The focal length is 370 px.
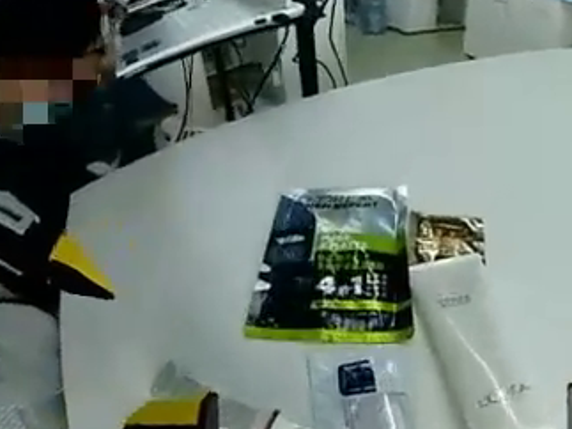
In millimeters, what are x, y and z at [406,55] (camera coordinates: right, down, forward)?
(891, -1279, 2669)

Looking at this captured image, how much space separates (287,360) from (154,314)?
4.65 inches

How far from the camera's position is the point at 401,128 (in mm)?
425

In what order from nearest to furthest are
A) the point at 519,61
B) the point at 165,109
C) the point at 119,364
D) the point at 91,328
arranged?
1. the point at 119,364
2. the point at 91,328
3. the point at 519,61
4. the point at 165,109

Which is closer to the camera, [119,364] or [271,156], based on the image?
[119,364]

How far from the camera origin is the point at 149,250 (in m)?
0.338

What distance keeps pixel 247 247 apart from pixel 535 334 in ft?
0.771

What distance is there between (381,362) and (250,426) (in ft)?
0.300

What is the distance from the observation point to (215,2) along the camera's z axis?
627mm

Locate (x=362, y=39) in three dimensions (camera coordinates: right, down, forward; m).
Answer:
(0.617, -1.615, 3.129)

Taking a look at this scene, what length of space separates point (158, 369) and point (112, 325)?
68 mm

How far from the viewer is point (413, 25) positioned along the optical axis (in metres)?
3.079

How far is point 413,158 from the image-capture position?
37.3cm

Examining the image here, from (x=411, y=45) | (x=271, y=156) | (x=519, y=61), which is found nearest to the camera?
(x=271, y=156)

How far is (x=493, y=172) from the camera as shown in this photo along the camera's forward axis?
33.5 cm

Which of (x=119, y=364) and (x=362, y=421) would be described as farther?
(x=119, y=364)

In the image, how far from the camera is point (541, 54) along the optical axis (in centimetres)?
62.7

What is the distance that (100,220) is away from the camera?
0.395 m

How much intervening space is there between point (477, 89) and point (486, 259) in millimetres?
355

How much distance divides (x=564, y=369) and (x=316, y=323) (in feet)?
0.558

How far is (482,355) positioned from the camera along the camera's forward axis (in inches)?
7.00

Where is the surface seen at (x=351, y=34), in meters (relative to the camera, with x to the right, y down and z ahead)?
(0.548, -1.763, 3.320)

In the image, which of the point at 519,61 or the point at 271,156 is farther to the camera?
the point at 519,61
